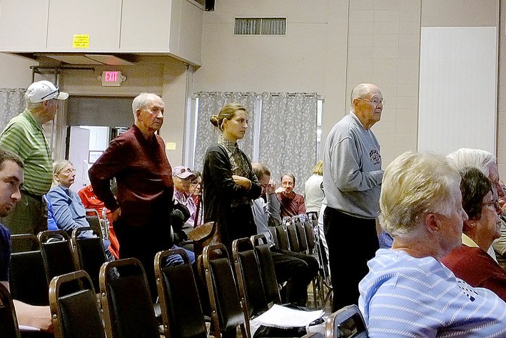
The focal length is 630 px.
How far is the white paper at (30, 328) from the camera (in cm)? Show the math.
Edges: (18, 327), (40, 330)
Physical size ≈ 6.0 cm
Apparent size = sqrt((40 - 18)^2 + (330 - 327)^2) = 22 px
Depth = focal length * physical size / apparent size = 630 * 6.0 / 22 = 171.8 cm
